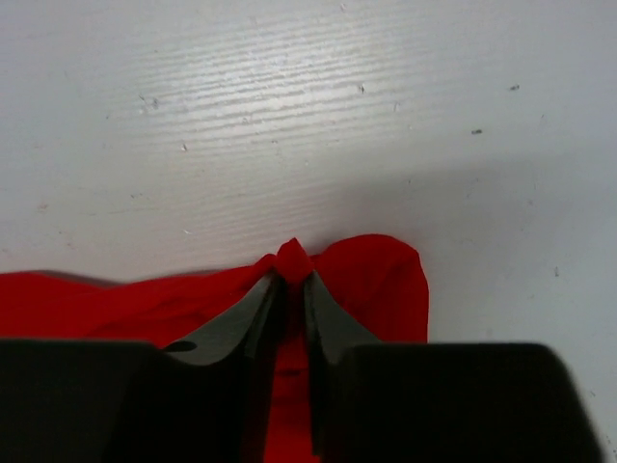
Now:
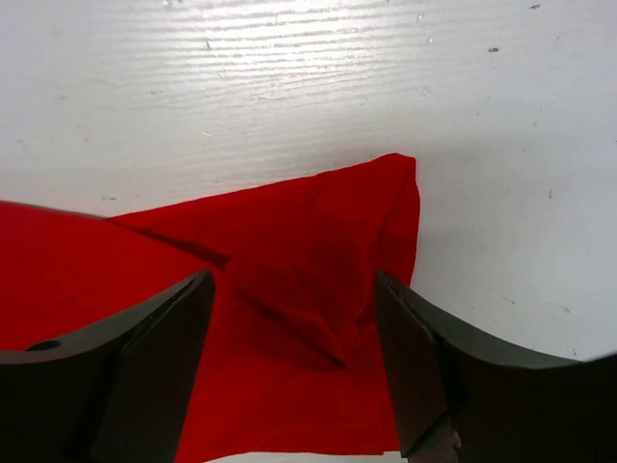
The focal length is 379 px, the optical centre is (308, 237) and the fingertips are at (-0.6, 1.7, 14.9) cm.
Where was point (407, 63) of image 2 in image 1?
[388, 150]
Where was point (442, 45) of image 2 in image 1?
[422, 131]
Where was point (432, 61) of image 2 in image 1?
[414, 147]
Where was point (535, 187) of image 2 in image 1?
[539, 266]
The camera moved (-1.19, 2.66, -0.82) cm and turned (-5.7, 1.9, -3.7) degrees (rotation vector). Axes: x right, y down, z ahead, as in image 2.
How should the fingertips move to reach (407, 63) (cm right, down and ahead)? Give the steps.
Match in image 1: (388, 150)
Lens distortion: small
Without the rotation = (388, 150) rotated by (5.7, -1.9, 3.7) degrees = (384, 115)
Disparity in y = 115 - 63 = 52 px
Pixels from centre = 115 - 237 = -122 px
Depth = (focal length × move down - pixels from centre × move ahead) / disparity = (379 × 2.66 - (-122) × (-0.82)) / 52 = (1008.14 - 100.04) / 52 = 908.1 / 52 = 17.5 cm
Right of the camera = (x - centre x) × depth / focal length = (407 - 308) × 17.5 / 379 = 4.6 cm
Down from the camera = (y - centre y) × depth / focal length = (63 - 237) × 17.5 / 379 = -8.0 cm
Offset = (right, down, depth) - fingertips = (4.6, -8.0, 17.5) - (-0.6, 1.7, 14.9) = (5.2, -9.7, 2.6) cm
Is that point where the fingertips would close? no
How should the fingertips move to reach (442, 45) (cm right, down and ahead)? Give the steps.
Match in image 1: (422, 131)
Lens distortion: small
Without the rotation = (422, 131) rotated by (5.7, -1.9, 3.7) degrees = (420, 98)
Disparity in y = 98 - 45 = 53 px
Pixels from centre = 98 - 237 = -139 px
Depth = (focal length × move down - pixels from centre × move ahead) / disparity = (379 × 2.66 - (-139) × (-0.82)) / 53 = (1008.14 - 113.98) / 53 = 894.16 / 53 = 16.9 cm
Right of the camera = (x - centre x) × depth / focal length = (442 - 308) × 16.9 / 379 = 6.0 cm
Down from the camera = (y - centre y) × depth / focal length = (45 - 237) × 16.9 / 379 = -8.6 cm
Offset = (right, down, depth) - fingertips = (6.0, -8.6, 16.9) - (-0.6, 1.7, 14.9) = (6.6, -10.3, 2.0) cm
Is that point where the fingertips would close? no
